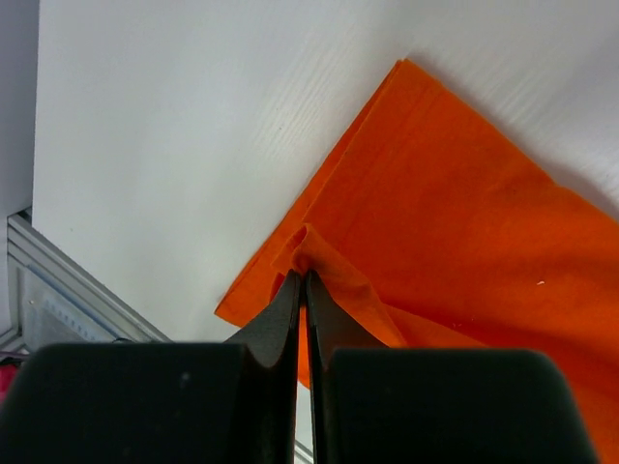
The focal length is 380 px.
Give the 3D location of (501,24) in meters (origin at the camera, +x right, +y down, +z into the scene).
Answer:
(0.084, -0.092, 0.164)

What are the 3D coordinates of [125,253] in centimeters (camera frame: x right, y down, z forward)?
(-18.4, 2.0, 37.6)

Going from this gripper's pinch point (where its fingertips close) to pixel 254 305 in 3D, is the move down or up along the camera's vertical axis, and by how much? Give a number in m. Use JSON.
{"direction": "down", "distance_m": 0.044}

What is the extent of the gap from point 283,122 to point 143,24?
109 millimetres

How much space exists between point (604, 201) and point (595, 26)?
3.13 inches

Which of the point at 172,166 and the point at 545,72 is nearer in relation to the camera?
the point at 545,72

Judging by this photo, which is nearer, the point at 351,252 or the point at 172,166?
the point at 351,252

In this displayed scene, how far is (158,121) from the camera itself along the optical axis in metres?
0.27

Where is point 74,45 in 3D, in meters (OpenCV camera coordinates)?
(-0.168, -0.135, 0.268)

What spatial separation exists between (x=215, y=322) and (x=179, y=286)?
0.05 metres

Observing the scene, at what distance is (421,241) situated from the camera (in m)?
0.22

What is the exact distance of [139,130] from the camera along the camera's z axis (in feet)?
0.93

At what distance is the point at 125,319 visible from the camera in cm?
44.2

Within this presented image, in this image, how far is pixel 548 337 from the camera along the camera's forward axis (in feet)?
0.71

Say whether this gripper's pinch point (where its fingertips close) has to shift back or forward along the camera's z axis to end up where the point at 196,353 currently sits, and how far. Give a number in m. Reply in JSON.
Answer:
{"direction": "back", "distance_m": 0.114}

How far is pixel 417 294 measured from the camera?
23.4 centimetres

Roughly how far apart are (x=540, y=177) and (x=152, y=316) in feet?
1.26

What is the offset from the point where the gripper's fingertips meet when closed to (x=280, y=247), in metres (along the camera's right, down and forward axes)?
(-0.019, -0.008, 0.133)

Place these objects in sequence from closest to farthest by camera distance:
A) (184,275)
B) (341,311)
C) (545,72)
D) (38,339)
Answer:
1. (341,311)
2. (545,72)
3. (184,275)
4. (38,339)

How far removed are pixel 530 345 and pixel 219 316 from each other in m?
0.25

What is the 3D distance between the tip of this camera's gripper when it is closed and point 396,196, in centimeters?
9.5

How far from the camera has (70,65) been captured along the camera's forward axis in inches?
11.03

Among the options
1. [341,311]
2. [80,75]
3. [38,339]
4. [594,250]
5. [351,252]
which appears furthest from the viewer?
[38,339]

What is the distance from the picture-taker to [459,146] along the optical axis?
0.20 m

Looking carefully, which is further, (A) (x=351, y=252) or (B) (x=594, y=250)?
(A) (x=351, y=252)

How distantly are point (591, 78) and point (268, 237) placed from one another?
20.9 centimetres

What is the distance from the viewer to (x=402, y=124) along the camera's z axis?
0.660 feet
